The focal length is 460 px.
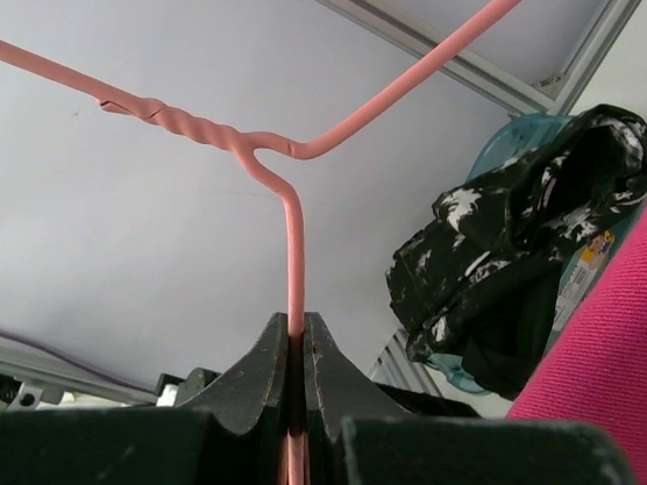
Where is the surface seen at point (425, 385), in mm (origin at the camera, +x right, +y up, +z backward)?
(169, -238, -753)

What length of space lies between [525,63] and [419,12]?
0.194 m

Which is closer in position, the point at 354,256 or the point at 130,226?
the point at 130,226

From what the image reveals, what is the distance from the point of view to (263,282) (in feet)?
2.542

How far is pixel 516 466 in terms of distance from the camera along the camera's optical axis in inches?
1.24

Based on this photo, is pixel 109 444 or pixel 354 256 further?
pixel 354 256

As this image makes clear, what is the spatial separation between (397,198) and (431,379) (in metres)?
0.303

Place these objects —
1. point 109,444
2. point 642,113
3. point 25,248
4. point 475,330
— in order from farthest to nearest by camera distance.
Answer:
1. point 25,248
2. point 642,113
3. point 475,330
4. point 109,444

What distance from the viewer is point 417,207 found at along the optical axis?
766mm

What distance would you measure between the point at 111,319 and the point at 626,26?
897mm

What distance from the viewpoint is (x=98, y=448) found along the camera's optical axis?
31mm

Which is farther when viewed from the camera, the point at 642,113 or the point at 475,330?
the point at 642,113

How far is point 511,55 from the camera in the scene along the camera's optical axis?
709mm

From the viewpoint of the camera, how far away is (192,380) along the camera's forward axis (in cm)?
31.6

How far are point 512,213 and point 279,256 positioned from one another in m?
0.394

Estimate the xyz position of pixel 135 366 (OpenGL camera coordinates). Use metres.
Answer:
(-0.338, -0.224, -0.799)

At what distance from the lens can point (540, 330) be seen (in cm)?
46.8

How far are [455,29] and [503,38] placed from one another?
80 millimetres

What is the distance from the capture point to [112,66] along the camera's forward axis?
1.971 feet

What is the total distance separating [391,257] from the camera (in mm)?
798

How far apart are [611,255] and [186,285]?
60.4 centimetres

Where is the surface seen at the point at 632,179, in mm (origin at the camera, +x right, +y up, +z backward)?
(278, 56, -416)

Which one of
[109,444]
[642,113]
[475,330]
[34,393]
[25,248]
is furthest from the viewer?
[34,393]
